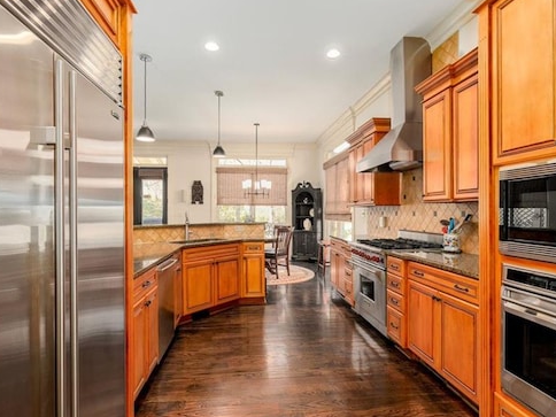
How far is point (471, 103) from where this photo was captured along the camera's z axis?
2509 millimetres

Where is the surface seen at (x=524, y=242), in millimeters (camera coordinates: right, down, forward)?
(1249, 175, 1631)

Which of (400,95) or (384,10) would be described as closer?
(384,10)

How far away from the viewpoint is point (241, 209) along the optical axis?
336 inches

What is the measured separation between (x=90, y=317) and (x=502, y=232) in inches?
82.5

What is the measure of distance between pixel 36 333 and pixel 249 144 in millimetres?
7767

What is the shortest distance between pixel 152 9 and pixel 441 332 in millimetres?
3646

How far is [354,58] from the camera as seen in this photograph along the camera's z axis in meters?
3.93

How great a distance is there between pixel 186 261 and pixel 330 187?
3859 millimetres

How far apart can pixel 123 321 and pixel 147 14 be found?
9.10ft

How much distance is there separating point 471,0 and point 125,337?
148 inches

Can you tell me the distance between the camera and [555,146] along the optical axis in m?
1.50

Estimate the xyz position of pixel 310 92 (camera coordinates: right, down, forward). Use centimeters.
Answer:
(51, -181, 507)

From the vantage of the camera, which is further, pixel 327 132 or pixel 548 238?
pixel 327 132

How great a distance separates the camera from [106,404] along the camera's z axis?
152 cm

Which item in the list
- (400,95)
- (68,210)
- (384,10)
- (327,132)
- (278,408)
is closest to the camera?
(68,210)

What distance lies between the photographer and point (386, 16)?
3.10 metres

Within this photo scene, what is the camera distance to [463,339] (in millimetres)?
2107

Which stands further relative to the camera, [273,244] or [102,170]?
[273,244]

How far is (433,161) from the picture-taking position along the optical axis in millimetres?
2992

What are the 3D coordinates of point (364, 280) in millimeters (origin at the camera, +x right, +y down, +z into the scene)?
(979, 818, 3624)

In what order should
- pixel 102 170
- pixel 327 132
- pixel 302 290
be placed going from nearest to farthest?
pixel 102 170 < pixel 302 290 < pixel 327 132

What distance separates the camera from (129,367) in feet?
6.07
